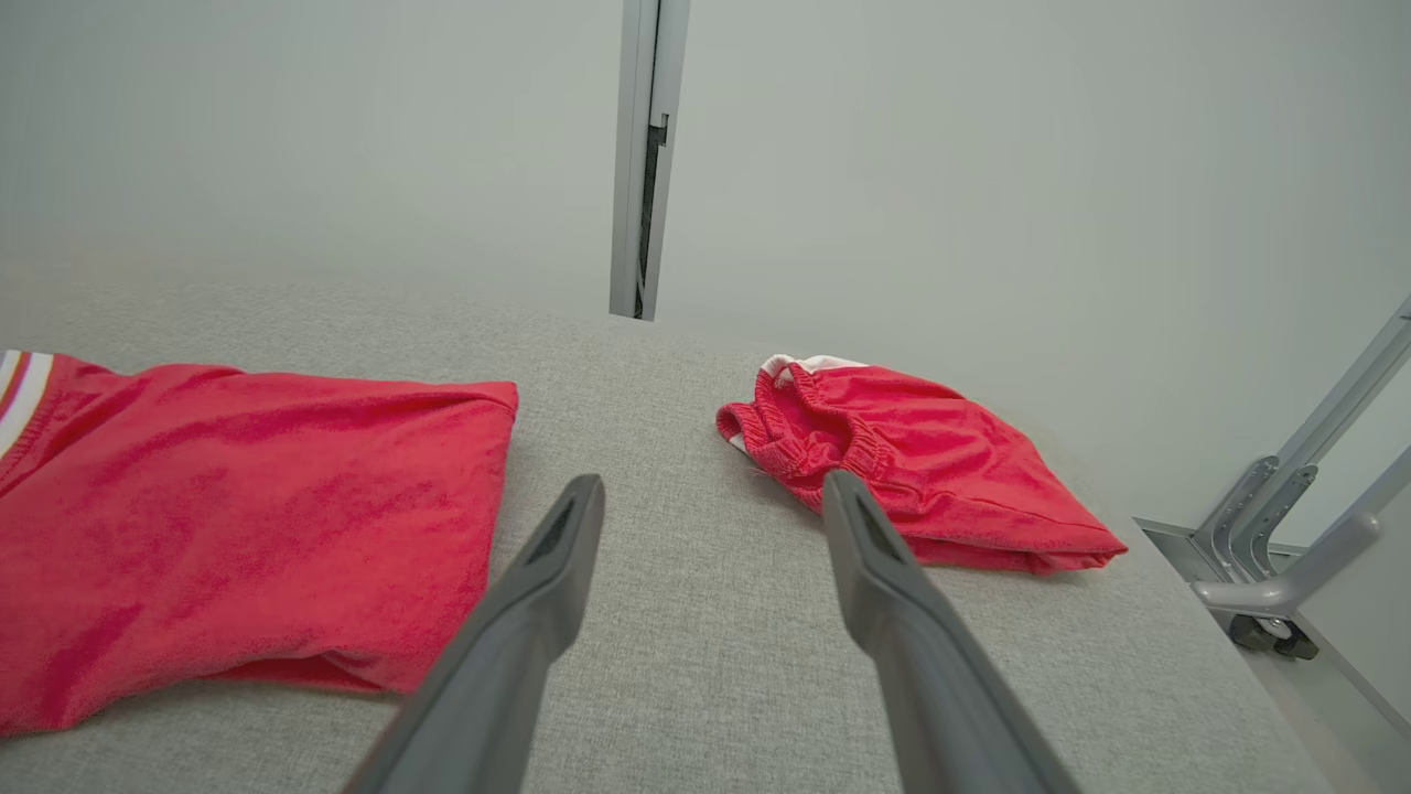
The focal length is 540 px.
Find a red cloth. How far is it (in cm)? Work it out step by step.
Location: (977, 503)
Edges: (756, 388), (1108, 560)
Apparent span = √((1108 − 756)² + (560 − 388)²) = 392 px
Real span ≈ 19.7 cm
Depth = focal length × real span ÷ apparent span = 540 × 19.7 ÷ 392 = 27.1 cm
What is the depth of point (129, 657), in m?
0.14
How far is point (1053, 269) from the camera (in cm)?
57.8
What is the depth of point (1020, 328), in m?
0.61
